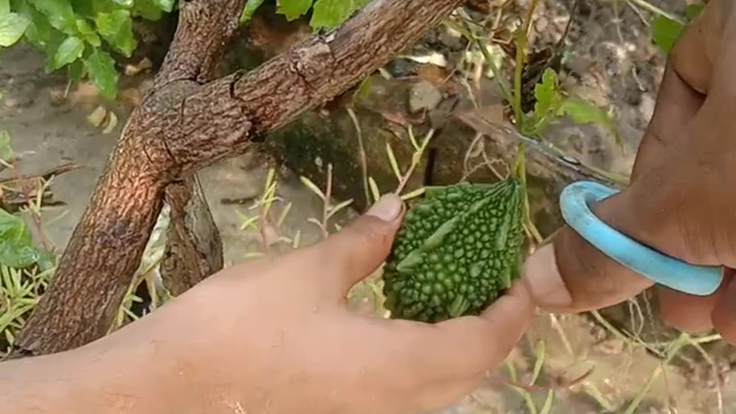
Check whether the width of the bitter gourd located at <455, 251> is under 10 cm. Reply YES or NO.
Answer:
YES
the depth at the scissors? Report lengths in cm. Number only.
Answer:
56.3
